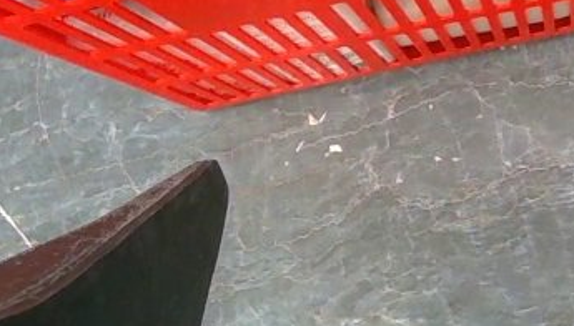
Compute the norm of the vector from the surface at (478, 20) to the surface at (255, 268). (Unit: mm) They're about 193 mm apart.
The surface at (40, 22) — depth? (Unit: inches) About 13.4 in.
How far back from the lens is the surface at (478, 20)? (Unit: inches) 14.3 in, roughly.
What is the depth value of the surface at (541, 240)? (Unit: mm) Close to 370 mm.
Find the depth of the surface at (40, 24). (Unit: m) Maybe 0.348 m.
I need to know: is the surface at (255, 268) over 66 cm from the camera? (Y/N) N.
